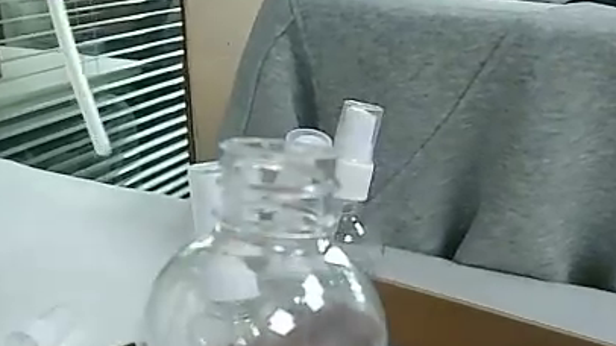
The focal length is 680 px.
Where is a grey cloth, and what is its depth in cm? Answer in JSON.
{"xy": [560, 138], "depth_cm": 40.1}
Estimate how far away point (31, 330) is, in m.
0.40
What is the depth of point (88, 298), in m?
0.44
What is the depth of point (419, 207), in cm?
48.5
